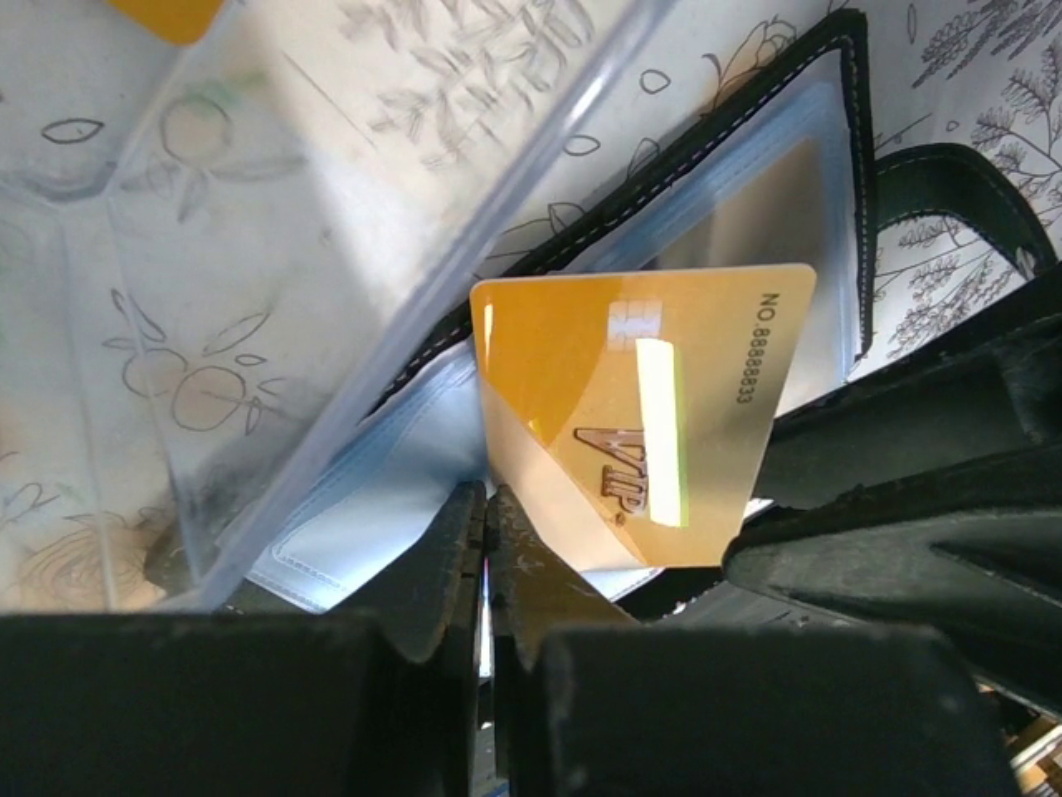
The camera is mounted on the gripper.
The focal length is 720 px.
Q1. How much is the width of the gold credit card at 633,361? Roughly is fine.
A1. Maybe 6 centimeters.

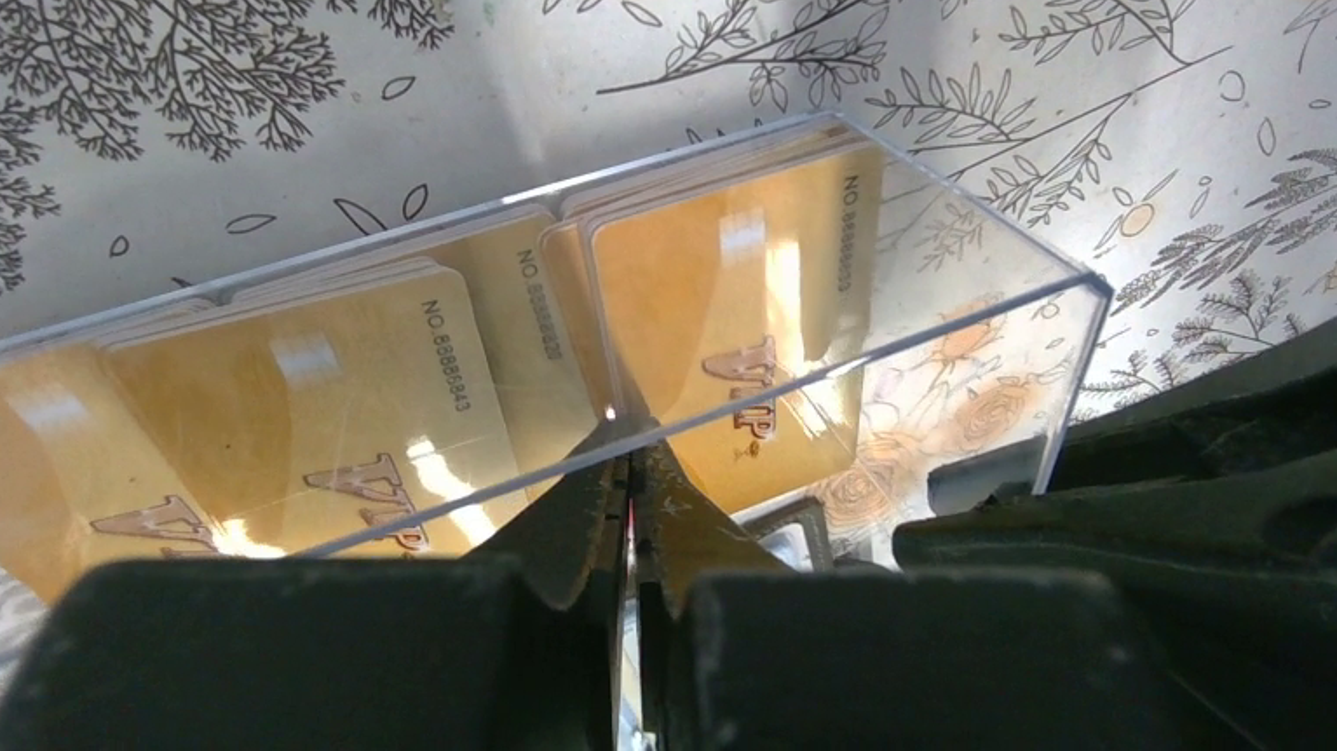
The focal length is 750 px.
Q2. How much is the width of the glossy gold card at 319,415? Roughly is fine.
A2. Maybe 6 centimeters.

